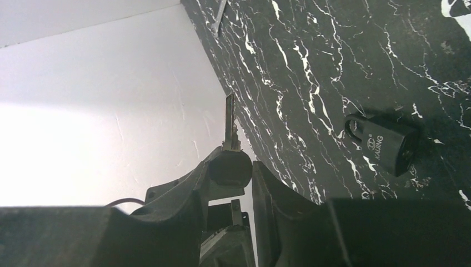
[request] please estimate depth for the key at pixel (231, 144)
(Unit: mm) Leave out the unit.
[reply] 141
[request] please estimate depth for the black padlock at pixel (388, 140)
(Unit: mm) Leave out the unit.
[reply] 253
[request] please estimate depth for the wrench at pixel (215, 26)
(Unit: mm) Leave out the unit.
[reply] 594
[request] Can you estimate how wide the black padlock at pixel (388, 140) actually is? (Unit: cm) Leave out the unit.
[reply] 5.2
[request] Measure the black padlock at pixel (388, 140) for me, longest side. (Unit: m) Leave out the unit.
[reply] 0.090
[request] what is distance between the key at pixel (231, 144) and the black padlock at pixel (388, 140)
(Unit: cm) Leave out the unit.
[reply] 19.9
